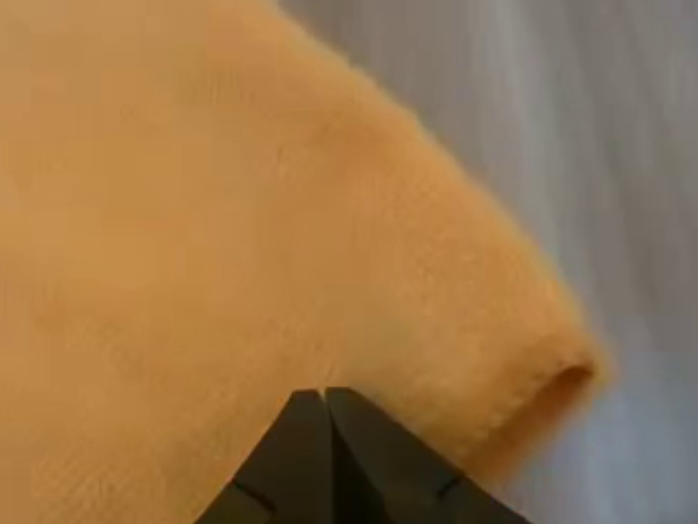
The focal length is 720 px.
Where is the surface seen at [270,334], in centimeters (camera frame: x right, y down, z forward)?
(-1.3, 1.2, 11.8)

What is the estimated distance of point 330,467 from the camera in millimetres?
82

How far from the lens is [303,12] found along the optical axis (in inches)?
6.22

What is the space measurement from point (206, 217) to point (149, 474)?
0.045 m

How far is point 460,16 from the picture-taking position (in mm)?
153

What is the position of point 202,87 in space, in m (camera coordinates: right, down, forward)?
(-0.028, -0.033, 0.135)

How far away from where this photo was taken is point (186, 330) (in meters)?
0.121

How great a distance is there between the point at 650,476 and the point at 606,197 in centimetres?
4.8

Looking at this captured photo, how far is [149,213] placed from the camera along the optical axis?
0.129 meters

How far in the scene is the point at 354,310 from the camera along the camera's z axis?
0.380ft

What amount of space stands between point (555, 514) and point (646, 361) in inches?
1.14

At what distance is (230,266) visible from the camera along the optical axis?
0.123m

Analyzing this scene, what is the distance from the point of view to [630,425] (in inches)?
4.74

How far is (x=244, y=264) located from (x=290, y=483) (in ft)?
0.183

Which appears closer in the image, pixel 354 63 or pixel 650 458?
pixel 650 458

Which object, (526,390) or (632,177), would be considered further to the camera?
(632,177)

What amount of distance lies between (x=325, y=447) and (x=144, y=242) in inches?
2.42

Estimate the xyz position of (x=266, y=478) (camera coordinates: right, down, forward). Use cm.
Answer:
(-0.9, 2.2, 7.3)

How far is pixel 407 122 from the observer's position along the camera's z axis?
0.123m

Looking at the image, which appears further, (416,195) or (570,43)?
(570,43)

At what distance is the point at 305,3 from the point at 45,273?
0.265 feet
